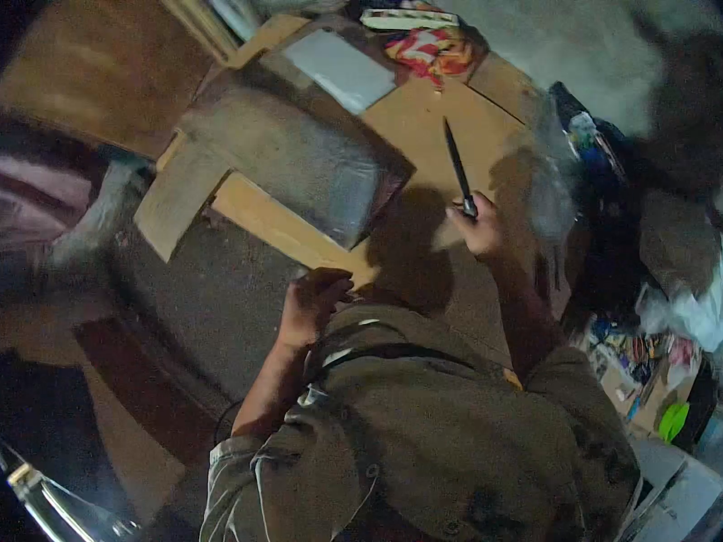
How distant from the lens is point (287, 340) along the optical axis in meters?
0.349

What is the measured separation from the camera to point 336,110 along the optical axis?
0.481 m

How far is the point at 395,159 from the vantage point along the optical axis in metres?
0.495

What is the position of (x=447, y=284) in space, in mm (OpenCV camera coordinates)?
(161, 26, 507)

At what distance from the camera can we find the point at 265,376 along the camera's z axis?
1.132ft

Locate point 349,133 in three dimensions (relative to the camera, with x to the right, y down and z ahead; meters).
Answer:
(-0.026, -0.261, 0.484)

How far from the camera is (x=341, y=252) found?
521mm

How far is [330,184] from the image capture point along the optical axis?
47.4 centimetres

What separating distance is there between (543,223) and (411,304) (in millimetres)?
354

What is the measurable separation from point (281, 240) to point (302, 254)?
2.01 inches

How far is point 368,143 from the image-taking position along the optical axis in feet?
1.603

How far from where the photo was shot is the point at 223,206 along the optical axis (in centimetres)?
50.8

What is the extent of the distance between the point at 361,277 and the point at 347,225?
102mm

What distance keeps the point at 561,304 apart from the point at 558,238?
15.5cm

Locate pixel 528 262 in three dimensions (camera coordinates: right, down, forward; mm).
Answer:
(354, -18, 516)

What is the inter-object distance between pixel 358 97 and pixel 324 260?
33.7cm

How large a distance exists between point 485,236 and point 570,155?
0.416 metres

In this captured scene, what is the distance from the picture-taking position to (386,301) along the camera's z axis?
0.515 m
